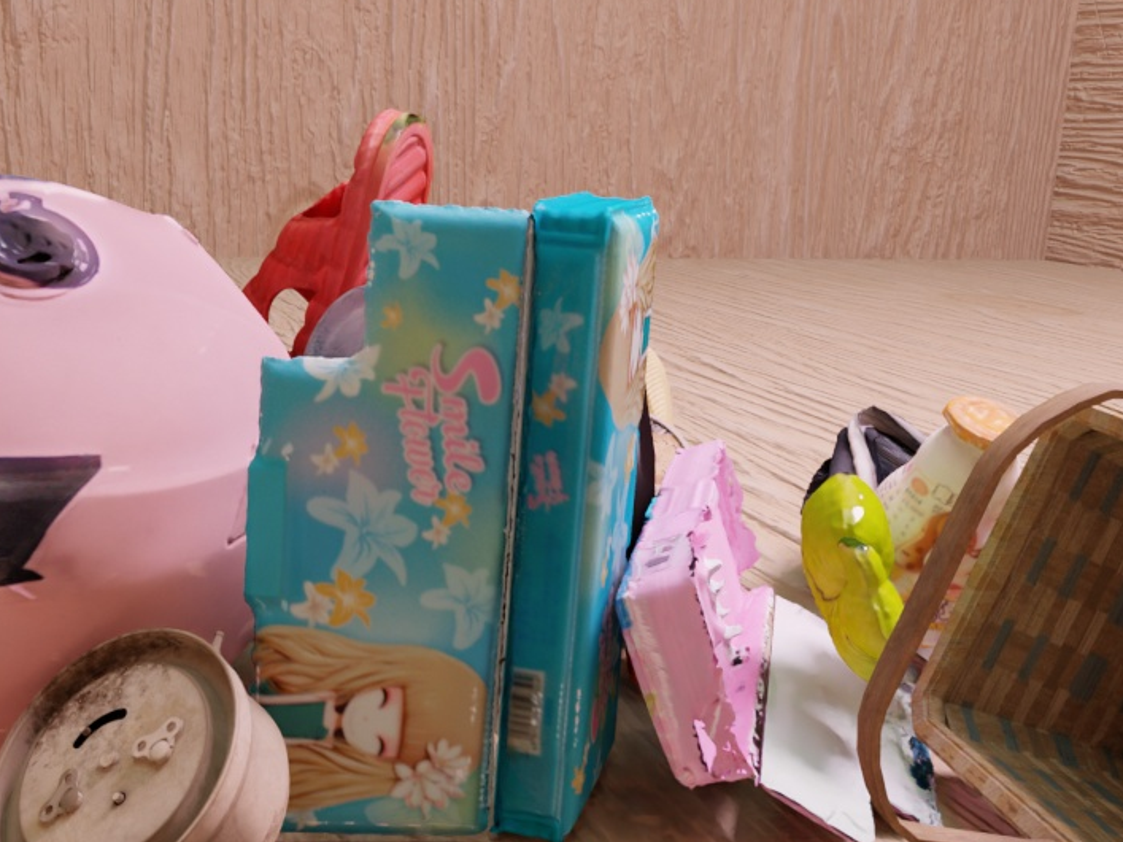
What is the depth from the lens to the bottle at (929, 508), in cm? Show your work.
Opposite edges: (979, 397), (924, 656)
Real size across the line of sight ≈ 11.2 cm
Apparent size = sqrt((979 - 924)^2 + (656 - 397)^2) = 265 px
Focal length ≈ 1460 px
Distance = focal length * real size / apparent size = 1460 * 11.2 / 265 = 61.7 cm
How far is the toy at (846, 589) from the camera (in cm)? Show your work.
Opposite edges: (830, 476), (870, 677)
Real size across the line of sight ≈ 8.0 cm
Apparent size = sqrt((870 - 830)^2 + (677 - 476)^2) = 205 px
Distance = focal length * real size / apparent size = 1460 * 8.0 / 205 = 57.0 cm
